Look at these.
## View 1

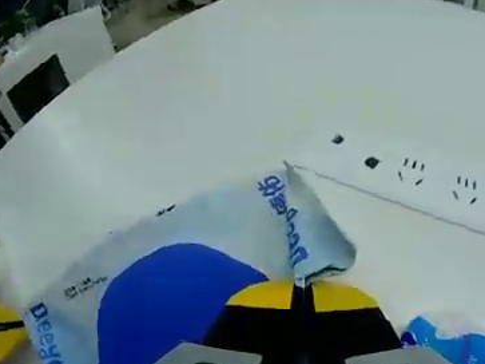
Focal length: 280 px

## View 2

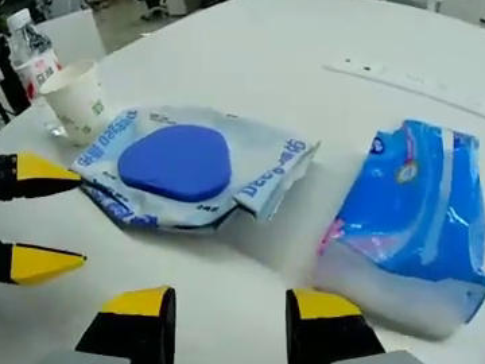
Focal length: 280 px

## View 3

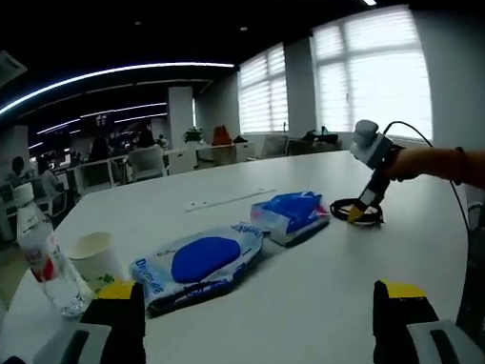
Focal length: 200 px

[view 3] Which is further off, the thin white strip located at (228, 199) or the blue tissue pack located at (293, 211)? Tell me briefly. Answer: I'd go with the thin white strip.
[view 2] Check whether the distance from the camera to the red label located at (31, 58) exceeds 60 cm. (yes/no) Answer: No.
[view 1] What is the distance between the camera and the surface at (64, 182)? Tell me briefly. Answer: 25.5 cm from the camera.
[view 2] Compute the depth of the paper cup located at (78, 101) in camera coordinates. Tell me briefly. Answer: I'd estimate 26.1 cm.
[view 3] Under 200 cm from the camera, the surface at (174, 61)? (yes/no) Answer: No.
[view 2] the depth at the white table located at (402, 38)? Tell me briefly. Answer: 43.9 cm.
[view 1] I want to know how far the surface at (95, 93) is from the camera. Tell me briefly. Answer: The camera is 38.9 cm from the surface at (95, 93).
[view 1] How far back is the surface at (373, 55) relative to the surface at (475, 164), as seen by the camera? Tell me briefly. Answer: Just about 13.2 cm.
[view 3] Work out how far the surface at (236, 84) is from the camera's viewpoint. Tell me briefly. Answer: Estimated at 469.2 cm.
